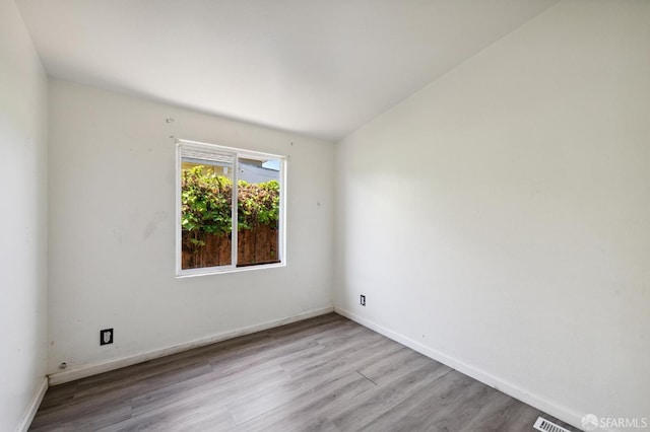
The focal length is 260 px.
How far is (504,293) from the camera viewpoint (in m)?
2.03

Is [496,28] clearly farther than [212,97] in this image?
No

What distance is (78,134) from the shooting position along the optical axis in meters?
2.10

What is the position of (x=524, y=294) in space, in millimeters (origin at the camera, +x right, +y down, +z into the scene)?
(1452, 573, 1926)

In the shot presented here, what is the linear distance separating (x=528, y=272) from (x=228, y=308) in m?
2.72

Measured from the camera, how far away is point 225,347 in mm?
2645

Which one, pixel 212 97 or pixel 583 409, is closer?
pixel 583 409

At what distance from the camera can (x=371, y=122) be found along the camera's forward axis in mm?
3150

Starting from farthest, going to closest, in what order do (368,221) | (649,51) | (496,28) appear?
(368,221), (496,28), (649,51)

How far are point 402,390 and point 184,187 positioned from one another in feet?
8.67

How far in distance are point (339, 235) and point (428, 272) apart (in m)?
1.35

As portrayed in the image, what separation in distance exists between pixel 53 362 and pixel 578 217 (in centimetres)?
388

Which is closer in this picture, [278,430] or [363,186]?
[278,430]

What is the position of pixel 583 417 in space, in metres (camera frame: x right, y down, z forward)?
(1.61, 1.25, 1.65)

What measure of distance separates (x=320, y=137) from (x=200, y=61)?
5.76ft

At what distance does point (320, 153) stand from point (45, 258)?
281 cm

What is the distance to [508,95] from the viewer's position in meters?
2.02

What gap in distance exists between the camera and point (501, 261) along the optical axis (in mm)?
2057

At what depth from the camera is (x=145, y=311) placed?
237 centimetres

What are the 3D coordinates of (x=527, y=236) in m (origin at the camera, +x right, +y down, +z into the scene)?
(1.47, 0.15, 1.92)

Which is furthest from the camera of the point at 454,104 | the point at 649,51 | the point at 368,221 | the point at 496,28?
the point at 368,221

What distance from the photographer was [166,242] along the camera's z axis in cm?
246

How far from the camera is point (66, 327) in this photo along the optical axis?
81.0 inches
